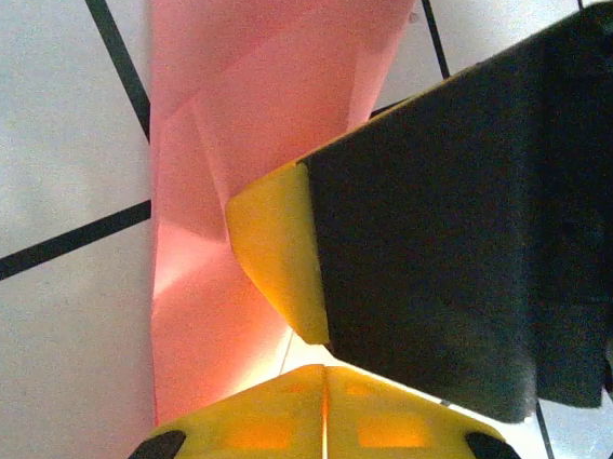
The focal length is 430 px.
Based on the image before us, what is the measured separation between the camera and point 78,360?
0.299 ft

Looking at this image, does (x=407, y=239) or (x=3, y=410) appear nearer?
(x=407, y=239)

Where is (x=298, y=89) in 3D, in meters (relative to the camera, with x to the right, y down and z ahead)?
(-0.002, -0.038, 0.116)

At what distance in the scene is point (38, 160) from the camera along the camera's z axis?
87 millimetres

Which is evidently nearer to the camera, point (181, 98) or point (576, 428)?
point (181, 98)

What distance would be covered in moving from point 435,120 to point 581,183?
0.077 ft

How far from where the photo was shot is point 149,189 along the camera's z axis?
98mm

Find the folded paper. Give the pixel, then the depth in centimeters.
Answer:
(244, 98), 10.9 centimeters

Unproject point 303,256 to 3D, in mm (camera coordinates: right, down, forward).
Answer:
(-1, 5, 73)

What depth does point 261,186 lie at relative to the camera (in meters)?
0.08

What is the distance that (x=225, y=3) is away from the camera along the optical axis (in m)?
0.11

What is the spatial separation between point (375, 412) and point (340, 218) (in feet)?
0.11

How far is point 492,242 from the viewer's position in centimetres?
6.0

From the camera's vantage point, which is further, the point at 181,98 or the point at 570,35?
the point at 181,98

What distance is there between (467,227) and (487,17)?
5.15 inches

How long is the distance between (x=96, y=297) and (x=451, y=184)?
7.6 cm

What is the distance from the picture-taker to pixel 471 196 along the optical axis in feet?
0.20

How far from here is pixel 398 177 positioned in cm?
6.3
